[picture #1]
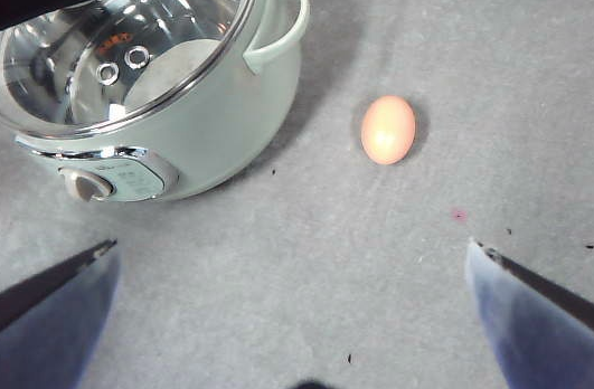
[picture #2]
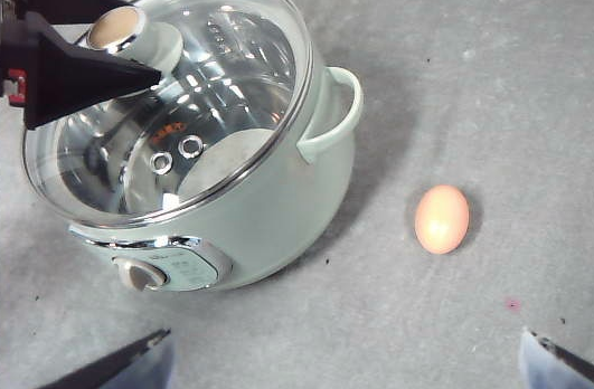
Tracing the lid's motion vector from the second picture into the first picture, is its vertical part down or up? Up
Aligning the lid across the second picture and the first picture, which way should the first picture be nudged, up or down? Down
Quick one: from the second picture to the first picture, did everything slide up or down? Up
